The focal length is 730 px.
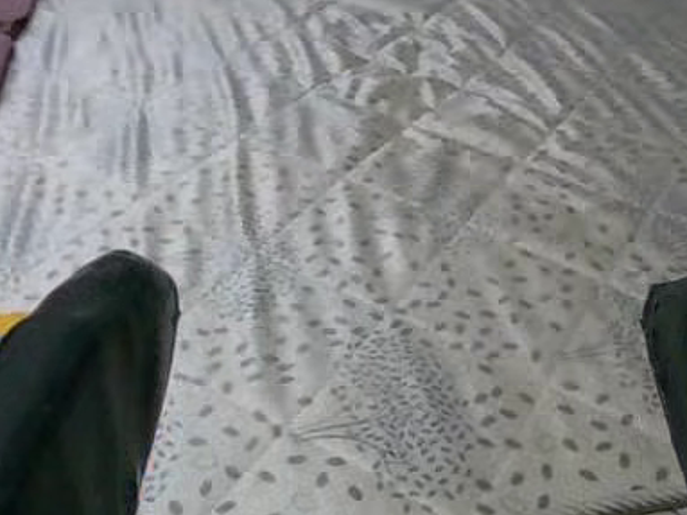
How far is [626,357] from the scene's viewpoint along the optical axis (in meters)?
0.41

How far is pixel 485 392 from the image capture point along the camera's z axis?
0.39 metres

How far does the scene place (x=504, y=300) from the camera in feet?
1.44

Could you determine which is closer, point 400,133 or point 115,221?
point 115,221

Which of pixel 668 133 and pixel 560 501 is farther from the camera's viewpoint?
pixel 668 133

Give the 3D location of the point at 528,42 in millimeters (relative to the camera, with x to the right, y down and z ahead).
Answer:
(186, -216, 728)

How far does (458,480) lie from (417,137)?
12.10 inches

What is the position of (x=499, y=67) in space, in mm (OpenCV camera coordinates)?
(147, -178, 681)

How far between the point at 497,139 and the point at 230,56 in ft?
0.84

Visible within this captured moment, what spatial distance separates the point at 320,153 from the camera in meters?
0.55

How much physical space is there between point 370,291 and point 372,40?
35.6cm

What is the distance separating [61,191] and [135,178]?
0.161ft

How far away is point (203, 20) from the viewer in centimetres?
72.1

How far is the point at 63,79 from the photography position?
0.61 m

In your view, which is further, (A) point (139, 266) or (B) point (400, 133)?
(B) point (400, 133)

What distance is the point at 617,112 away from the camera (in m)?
0.63

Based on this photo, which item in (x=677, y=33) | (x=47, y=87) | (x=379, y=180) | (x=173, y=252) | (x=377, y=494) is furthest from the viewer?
(x=677, y=33)

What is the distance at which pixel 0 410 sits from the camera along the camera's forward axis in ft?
0.21

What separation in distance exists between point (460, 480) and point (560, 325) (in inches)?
5.02

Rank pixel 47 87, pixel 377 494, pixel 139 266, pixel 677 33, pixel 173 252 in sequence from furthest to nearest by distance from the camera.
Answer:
pixel 677 33 → pixel 47 87 → pixel 173 252 → pixel 377 494 → pixel 139 266

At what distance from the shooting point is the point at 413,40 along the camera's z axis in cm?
71.5

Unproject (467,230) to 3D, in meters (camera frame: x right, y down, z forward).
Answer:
(0.084, -0.018, 0.489)

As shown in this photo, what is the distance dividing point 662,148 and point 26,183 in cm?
48.6
